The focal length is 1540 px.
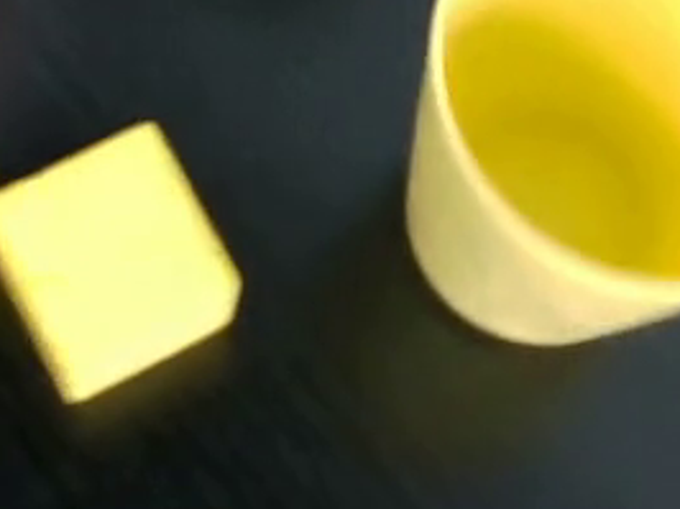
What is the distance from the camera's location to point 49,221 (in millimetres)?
295

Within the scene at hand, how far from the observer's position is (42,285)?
291mm

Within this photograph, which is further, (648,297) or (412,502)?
(412,502)

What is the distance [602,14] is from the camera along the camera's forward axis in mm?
310

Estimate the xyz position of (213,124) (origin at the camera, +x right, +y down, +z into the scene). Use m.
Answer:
(-0.028, -0.029, 0.343)

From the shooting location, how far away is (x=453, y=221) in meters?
0.283

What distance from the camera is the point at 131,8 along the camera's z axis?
1.139ft

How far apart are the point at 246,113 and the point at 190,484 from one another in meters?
0.084

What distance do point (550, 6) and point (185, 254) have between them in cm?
8.8

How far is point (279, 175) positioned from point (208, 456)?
0.065m

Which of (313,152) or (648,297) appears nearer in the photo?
(648,297)

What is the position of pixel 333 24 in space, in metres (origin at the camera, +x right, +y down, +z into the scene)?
(-0.001, -0.053, 0.355)

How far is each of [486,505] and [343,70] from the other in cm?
10.3

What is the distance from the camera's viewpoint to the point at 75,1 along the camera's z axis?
1.133ft

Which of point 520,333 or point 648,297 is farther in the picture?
point 520,333

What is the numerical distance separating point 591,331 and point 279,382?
6.8 centimetres

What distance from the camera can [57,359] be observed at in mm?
291

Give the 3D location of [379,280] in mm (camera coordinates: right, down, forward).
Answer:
(9, 6, 339)

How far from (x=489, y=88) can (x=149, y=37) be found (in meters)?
0.077

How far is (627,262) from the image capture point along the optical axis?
1.120 ft

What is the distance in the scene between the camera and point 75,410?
0.320m
